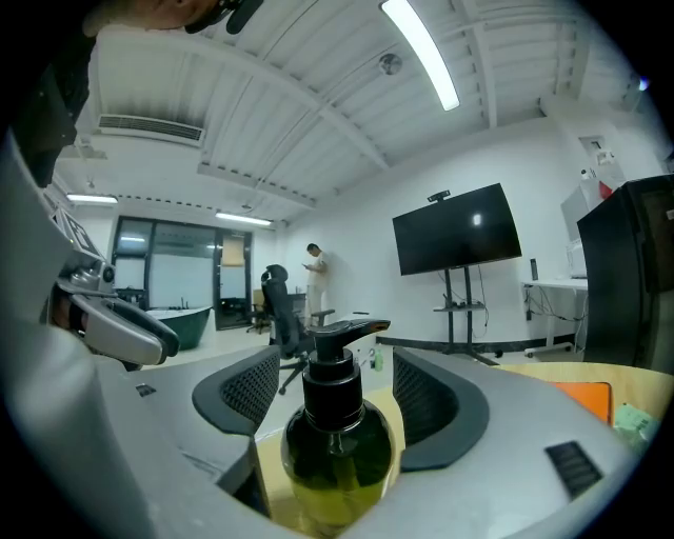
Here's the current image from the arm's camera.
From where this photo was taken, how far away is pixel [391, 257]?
3.01 m
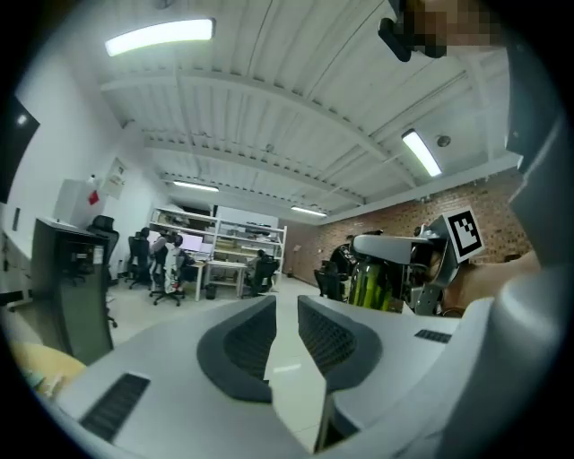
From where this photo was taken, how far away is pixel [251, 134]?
2.76 m
